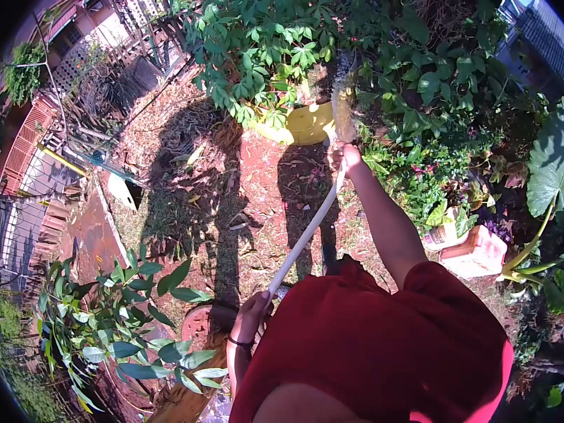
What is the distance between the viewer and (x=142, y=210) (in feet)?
5.61

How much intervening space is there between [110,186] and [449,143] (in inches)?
102.16

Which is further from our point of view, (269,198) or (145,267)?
(269,198)

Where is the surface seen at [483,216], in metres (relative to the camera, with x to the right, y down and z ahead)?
(1.598, 0.022, 1.157)

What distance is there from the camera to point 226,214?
1.64m

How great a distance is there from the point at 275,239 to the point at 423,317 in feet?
4.63

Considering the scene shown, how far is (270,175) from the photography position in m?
1.66

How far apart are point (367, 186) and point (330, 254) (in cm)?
103.8

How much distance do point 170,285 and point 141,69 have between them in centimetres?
219.1

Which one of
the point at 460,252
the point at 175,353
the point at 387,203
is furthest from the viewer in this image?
the point at 460,252

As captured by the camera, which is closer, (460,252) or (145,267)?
(145,267)

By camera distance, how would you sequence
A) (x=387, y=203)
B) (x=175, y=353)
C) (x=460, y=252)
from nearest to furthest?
(x=387, y=203)
(x=175, y=353)
(x=460, y=252)

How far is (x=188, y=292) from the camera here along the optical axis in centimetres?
76.1

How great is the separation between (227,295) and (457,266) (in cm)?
184.8

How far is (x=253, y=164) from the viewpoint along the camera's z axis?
171.7 cm

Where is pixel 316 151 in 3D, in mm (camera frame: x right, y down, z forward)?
(272, -484, 1680)

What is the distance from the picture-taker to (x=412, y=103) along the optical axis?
1.02 meters

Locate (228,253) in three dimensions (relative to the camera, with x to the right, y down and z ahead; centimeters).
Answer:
(-40.1, 30.8, 156.3)

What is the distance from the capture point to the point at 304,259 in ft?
4.96

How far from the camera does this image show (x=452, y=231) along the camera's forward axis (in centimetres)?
112.0

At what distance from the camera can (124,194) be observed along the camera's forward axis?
5.019ft

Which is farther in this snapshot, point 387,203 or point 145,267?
point 145,267

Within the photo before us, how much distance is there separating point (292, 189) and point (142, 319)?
4.275ft
